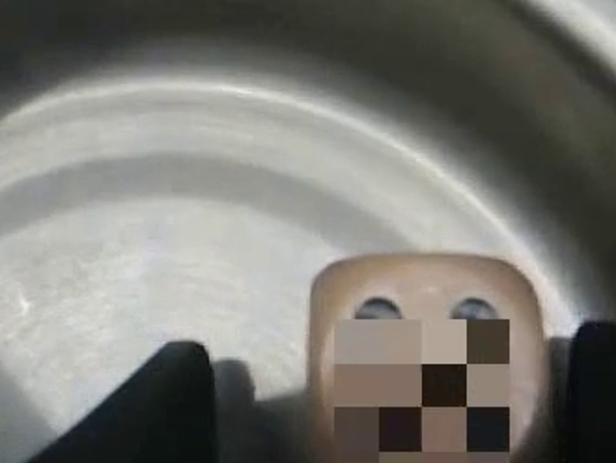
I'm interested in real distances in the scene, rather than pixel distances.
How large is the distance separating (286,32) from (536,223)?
1.80 inches

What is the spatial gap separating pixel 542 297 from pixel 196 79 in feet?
0.204

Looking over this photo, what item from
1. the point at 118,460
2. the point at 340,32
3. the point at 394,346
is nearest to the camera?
the point at 118,460

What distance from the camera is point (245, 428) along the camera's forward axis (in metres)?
0.136

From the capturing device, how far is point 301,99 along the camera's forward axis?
0.142 metres

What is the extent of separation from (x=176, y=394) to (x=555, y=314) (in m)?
0.058

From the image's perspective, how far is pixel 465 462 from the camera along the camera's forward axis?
0.103 metres

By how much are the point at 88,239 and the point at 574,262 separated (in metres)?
0.072

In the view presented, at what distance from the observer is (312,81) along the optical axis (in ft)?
0.459

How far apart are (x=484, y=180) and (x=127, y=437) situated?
0.067 m

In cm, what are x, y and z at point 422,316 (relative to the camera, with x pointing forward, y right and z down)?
(10.7, 1.3, 1.0)

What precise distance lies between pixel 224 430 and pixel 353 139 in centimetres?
4.7

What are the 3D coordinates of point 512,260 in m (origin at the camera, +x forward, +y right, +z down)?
(0.134, 0.030, 0.004)

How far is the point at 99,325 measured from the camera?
140 mm

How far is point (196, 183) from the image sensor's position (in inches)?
5.63

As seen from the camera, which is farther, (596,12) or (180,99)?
(180,99)

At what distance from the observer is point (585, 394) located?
109 mm

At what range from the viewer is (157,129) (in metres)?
0.145

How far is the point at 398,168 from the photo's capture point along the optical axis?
13.9 cm

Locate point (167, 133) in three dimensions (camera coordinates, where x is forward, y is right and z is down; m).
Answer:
(0.145, -0.022, -0.015)

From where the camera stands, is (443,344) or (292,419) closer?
(443,344)

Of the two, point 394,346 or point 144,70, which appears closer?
point 394,346

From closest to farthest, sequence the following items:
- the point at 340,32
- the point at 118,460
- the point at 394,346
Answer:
the point at 118,460
the point at 394,346
the point at 340,32
